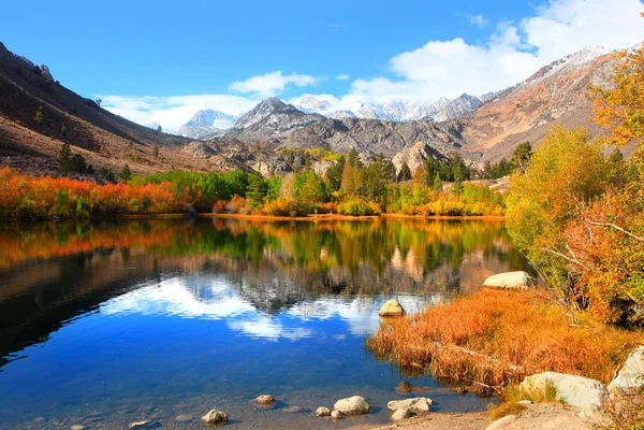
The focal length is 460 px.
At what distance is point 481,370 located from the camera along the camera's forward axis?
20641 mm

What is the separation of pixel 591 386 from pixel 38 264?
5525cm

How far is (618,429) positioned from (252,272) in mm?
46621

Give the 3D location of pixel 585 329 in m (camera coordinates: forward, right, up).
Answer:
(23.22, 13.26, -5.75)

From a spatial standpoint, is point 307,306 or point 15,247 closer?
point 307,306

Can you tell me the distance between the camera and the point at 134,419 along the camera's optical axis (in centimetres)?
1767

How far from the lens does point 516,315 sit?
91.4ft

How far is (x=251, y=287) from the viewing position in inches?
1773

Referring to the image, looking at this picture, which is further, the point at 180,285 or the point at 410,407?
the point at 180,285

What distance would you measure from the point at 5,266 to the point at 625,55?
192 ft

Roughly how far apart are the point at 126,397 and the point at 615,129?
25.0 metres

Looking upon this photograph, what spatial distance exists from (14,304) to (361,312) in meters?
26.6

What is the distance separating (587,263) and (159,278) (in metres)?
40.1

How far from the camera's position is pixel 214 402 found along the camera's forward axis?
19.2 metres

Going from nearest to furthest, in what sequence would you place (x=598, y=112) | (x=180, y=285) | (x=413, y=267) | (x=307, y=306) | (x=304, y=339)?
(x=598, y=112)
(x=304, y=339)
(x=307, y=306)
(x=180, y=285)
(x=413, y=267)

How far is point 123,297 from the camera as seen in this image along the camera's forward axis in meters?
39.9

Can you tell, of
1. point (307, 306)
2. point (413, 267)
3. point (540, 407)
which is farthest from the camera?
point (413, 267)

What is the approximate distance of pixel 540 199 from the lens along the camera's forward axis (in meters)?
33.7

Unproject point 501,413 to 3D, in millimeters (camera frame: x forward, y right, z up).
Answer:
(16250, 6333, -6976)

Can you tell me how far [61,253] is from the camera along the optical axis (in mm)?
61781

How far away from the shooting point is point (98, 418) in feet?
58.1

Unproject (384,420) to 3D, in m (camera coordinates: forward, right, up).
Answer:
(17.27, 2.35, -7.69)

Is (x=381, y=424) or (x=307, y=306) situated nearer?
(x=381, y=424)
